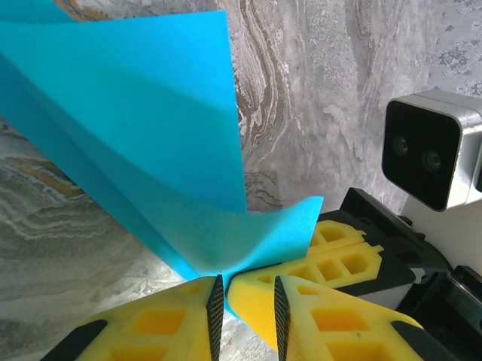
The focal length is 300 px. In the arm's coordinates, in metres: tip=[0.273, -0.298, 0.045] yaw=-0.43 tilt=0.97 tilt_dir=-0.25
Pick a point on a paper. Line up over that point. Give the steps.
Paper: at (126, 101)
Going straight down, the gripper lands at: (185, 263)
Gap right in the picture: about -0.017 m
Gap up in the picture: about 0.058 m
Picture right, in the arm's axes = (cos(yaw), sin(yaw)) = (cos(-0.43), sin(-0.43)) = (0.909, -0.417)
Picture up, in the arm's axes = (-sin(yaw), cos(yaw)) = (0.417, 0.909)
Move = gap right * picture right + gap up * picture up = -0.017 * (0.909, -0.417) + 0.058 * (0.417, 0.909) = (0.009, 0.060) m
New position = tip + move = (0.273, -0.298) + (0.009, 0.060) = (0.282, -0.238) m
Distance to move = sqrt(0.009^2 + 0.060^2) = 0.061 m
Already lined up (within 0.02 m)? 0.061 >= 0.02, so no
